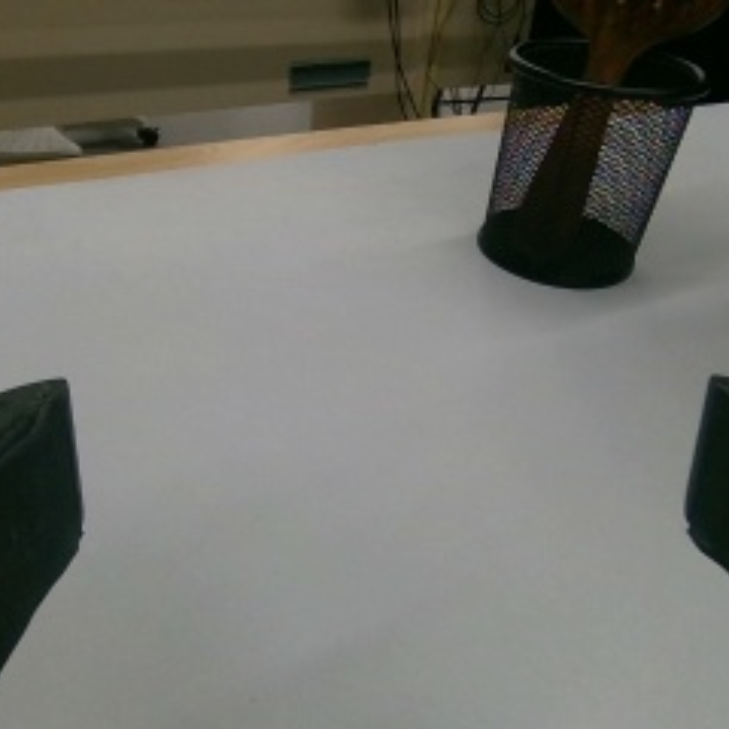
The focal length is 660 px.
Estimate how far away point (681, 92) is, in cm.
27.9
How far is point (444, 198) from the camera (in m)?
0.41
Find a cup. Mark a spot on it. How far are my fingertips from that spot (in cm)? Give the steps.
Where the fingertips would meet: pixel (366, 408), depth ≈ 11.4 cm
Cup: pixel (593, 135), depth ≈ 28.8 cm
Ahead = object depth - fingertip depth = 28.8 - 11.4 = 17.4 cm
Right of the fingertips ≈ 11.5 cm
Down from the fingertips ≈ -10.8 cm
Total distance = √(ahead² + right² + down²) = √(17.4² + 11.5² + (-10.8)²) = 23.5 cm
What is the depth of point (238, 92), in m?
1.50
